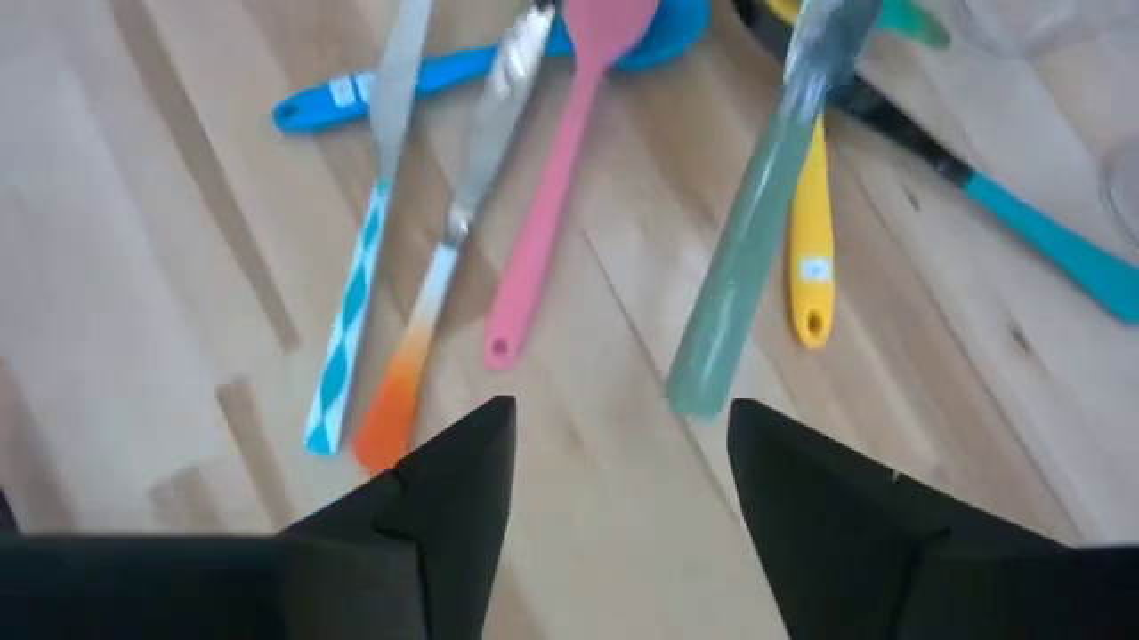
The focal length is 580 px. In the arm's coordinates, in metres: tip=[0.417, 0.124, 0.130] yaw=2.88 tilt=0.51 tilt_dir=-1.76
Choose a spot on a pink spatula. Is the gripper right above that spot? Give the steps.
Pink spatula: pixel (570, 160)
Where the gripper would land: (606, 414)
Offset right in the picture ≈ -0.016 m
Offset up in the picture ≈ 0.109 m
Picture right, in the arm's axes = (cos(yaw), sin(yaw)) = (cos(2.88), sin(2.88)) = (-0.966, 0.259)
Picture up, in the arm's axes = (-sin(yaw), cos(yaw)) = (-0.259, -0.966)
Move = offset right × picture right + offset up × picture up = -0.016 × (-0.966, 0.259) + 0.109 × (-0.259, -0.966) = (-0.013, -0.109) m
New position = tip + move = (0.417, 0.124) + (-0.013, -0.109) = (0.404, 0.015) m
Distance to move = √((-0.013)² + (-0.109)²) = 0.110 m
Lined up (within 0.02 m)? 0.110 ≥ 0.02, so no
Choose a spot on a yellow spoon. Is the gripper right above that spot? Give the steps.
Yellow spoon: pixel (810, 212)
Where the gripper would land: (606, 414)
Offset right in the picture ≈ 0.088 m
Offset up in the picture ≈ 0.086 m
Picture right, in the arm's axes = (cos(yaw), sin(yaw)) = (cos(2.88), sin(2.88)) = (-0.966, 0.259)
Picture up, in the arm's axes = (-sin(yaw), cos(yaw)) = (-0.259, -0.966)
Move = offset right × picture right + offset up × picture up = 0.088 × (-0.966, 0.259) + 0.086 × (-0.259, -0.966) = (-0.107, -0.060) m
New position = tip + move = (0.417, 0.124) + (-0.107, -0.060) = (0.310, 0.064) m
Distance to move = √((-0.107)² + (-0.060)²) = 0.123 m
Lined up (within 0.02 m)? 0.123 ≥ 0.02, so no
